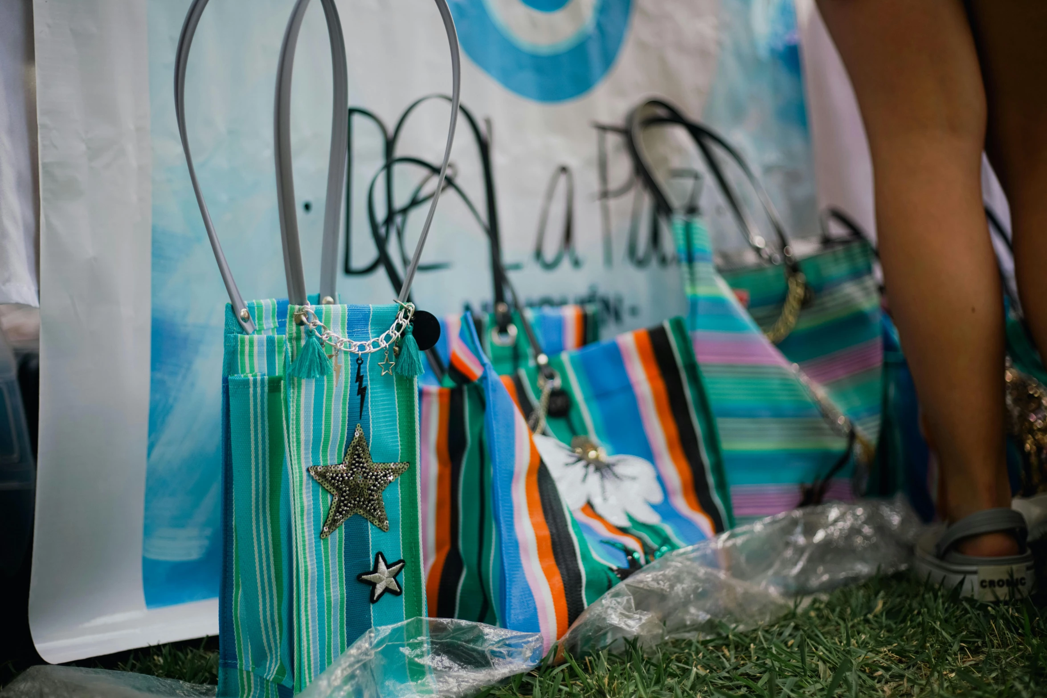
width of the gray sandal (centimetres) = 10
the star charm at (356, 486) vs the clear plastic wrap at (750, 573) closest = star charm
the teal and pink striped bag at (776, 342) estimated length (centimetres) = 62
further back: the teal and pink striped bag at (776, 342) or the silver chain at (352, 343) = teal and pink striped bag
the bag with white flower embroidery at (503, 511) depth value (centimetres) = 93
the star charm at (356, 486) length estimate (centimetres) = 11
